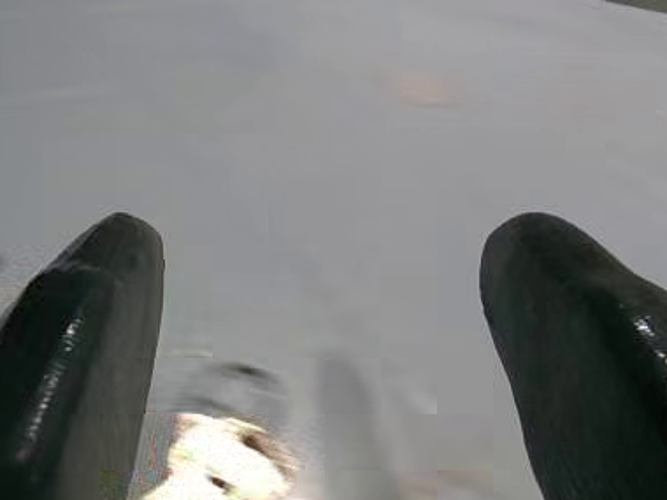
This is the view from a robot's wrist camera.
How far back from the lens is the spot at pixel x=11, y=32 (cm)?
About 34.6 cm

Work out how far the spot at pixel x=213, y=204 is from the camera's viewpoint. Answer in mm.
About 253 mm

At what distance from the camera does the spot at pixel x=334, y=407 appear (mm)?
About 185 mm

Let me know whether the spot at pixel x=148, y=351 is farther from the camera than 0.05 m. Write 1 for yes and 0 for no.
1

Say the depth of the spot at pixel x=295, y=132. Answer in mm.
About 321 mm

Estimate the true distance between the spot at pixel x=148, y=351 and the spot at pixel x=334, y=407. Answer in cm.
About 10.0 cm

